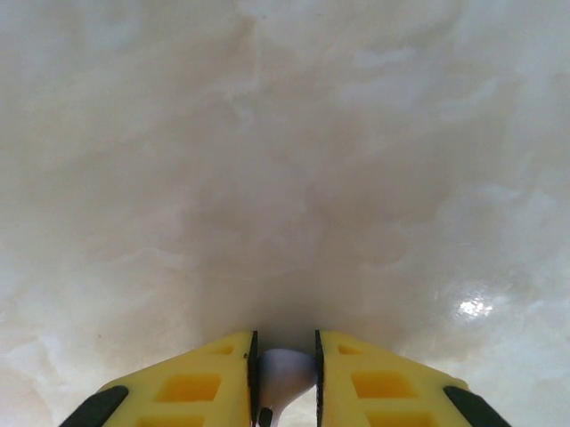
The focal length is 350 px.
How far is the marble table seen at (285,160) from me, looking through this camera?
roughly 8.3 cm
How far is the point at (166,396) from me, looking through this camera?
roughly 6.6 cm
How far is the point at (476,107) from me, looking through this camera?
roughly 7.8 cm
